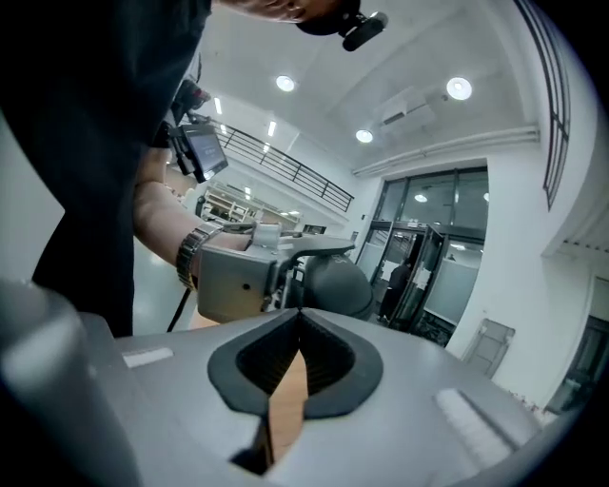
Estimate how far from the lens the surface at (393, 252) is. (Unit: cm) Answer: about 340.4 cm
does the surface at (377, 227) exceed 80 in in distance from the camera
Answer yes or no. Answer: yes
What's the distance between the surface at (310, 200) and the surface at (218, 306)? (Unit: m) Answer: about 4.395 m
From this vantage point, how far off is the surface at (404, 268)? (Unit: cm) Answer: about 294.5 cm
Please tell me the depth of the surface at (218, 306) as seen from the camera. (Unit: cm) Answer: about 10.7 cm
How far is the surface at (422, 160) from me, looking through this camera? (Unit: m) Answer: about 2.788 m
